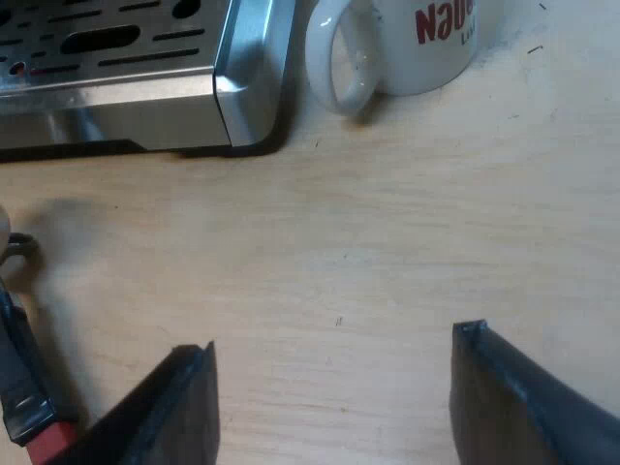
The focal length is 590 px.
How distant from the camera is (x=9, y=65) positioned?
1.249 feet

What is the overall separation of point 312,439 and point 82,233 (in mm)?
199

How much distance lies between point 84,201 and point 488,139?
0.254m

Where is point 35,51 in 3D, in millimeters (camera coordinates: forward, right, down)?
(381, -181, -122)

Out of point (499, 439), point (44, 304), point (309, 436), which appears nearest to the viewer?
point (499, 439)

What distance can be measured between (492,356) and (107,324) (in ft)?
0.909

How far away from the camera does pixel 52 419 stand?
0.932 feet

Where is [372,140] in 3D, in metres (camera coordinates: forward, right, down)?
(0.353, 0.032, -0.061)

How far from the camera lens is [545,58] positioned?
351 millimetres

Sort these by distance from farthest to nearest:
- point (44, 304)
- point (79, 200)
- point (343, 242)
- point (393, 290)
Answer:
point (79, 200), point (44, 304), point (343, 242), point (393, 290)

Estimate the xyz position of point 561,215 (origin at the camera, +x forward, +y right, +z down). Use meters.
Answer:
(0.300, 0.122, -0.014)

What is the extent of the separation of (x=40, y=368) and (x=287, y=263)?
0.135 m

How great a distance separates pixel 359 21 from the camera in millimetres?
310

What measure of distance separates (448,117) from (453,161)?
0.105 feet

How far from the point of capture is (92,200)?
38.4 centimetres

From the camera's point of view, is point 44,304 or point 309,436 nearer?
point 309,436

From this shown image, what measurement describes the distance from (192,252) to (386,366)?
0.133 m

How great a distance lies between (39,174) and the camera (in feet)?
1.338

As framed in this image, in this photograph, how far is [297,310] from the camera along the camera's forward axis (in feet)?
1.016

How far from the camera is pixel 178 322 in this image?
32.4cm

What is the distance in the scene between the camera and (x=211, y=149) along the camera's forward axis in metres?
0.380

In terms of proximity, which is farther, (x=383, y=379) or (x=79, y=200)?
(x=79, y=200)

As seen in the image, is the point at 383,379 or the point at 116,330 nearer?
the point at 383,379
